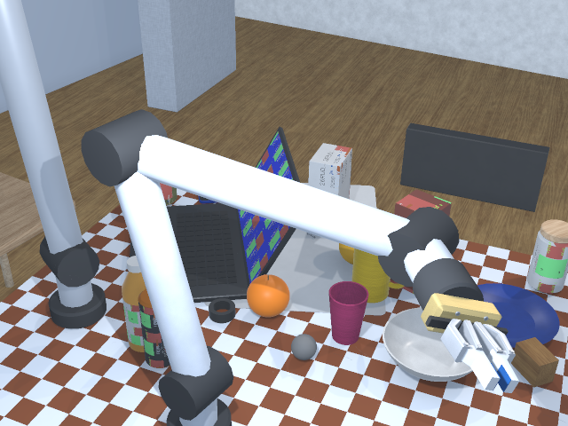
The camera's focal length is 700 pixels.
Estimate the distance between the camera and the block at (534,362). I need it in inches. 43.8
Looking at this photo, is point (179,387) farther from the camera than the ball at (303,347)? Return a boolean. False
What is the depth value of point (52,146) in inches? 42.3
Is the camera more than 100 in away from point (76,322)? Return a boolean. False
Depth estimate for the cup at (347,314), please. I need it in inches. 45.7
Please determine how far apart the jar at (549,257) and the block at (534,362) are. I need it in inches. 9.9
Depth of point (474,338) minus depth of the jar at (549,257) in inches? -23.6
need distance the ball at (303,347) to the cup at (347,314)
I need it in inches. 3.5
